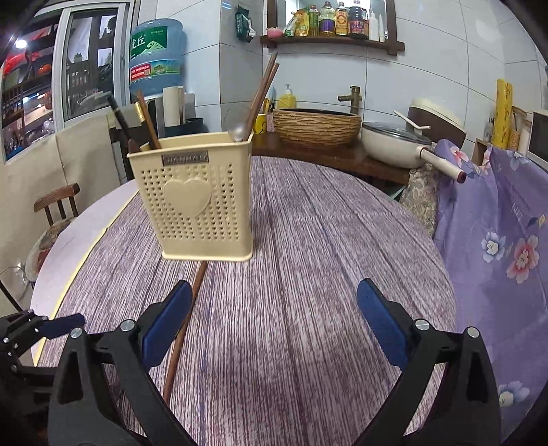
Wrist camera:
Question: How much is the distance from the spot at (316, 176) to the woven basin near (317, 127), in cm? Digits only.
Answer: 27.6

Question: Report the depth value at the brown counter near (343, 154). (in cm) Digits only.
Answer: 71.5

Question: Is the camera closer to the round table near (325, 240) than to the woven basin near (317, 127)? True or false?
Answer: true

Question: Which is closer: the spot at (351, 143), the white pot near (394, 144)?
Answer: white pot near (394, 144)

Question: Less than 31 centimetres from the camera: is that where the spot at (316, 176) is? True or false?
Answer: false

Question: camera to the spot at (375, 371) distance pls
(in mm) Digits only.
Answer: 144

